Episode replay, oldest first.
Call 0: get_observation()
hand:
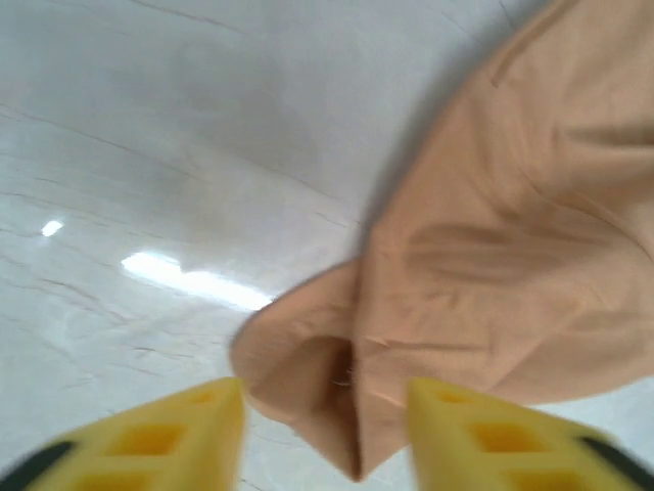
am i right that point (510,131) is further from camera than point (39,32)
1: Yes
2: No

1

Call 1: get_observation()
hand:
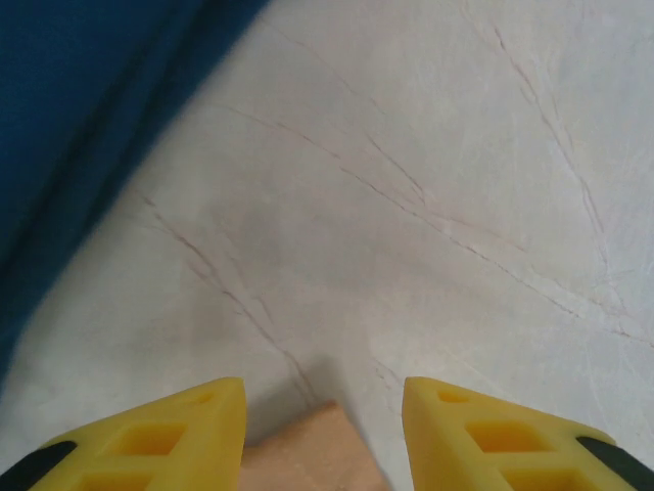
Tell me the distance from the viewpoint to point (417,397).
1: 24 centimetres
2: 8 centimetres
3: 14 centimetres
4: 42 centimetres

2

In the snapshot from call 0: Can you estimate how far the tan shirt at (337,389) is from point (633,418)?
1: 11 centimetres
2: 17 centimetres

2

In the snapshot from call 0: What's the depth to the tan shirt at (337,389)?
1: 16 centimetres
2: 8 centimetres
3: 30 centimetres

1

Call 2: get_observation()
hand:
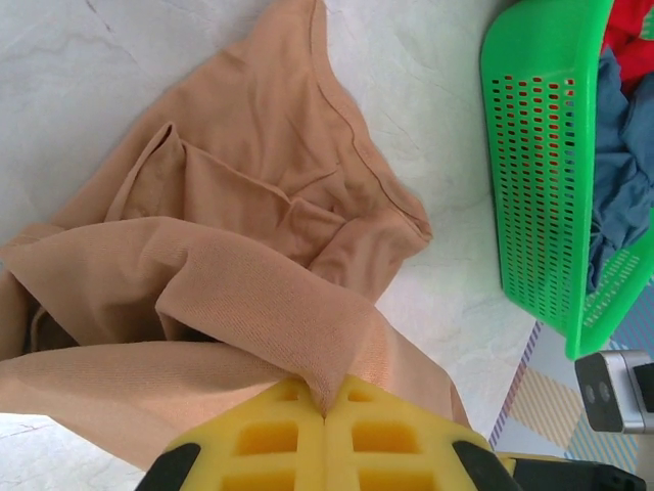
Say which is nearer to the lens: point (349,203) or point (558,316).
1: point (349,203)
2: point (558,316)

1

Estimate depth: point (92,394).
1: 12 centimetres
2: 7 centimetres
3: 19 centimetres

1

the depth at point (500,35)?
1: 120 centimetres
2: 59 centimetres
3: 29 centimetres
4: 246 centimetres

3

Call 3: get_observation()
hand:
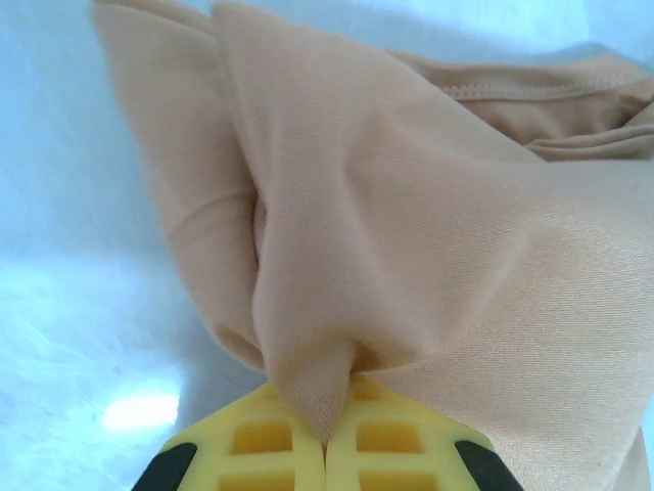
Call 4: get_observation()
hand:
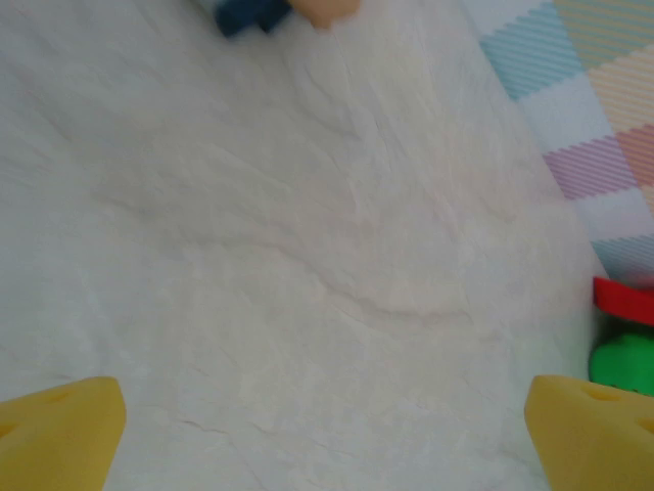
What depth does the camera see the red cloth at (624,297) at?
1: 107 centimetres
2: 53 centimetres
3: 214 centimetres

2

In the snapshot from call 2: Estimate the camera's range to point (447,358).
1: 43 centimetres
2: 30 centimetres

1

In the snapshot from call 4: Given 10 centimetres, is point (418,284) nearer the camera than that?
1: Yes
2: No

2

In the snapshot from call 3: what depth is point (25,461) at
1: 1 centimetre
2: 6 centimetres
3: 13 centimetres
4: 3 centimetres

3

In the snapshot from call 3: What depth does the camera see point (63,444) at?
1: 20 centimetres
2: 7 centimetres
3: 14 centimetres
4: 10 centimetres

3

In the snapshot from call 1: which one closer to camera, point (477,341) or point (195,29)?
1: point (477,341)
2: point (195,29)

2

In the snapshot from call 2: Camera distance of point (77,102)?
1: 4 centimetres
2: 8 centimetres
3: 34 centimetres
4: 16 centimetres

4

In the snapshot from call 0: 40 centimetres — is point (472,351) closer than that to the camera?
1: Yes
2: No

1

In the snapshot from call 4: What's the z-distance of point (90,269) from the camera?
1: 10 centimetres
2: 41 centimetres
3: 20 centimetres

3

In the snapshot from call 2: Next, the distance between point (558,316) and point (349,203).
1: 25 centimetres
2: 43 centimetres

1

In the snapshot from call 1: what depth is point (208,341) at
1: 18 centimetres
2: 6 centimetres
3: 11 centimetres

3

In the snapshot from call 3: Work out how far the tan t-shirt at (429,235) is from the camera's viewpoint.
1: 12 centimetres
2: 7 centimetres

1

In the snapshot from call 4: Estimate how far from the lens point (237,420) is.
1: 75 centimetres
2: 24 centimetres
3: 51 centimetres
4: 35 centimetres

2

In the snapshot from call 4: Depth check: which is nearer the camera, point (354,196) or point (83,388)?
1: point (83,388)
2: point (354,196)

1

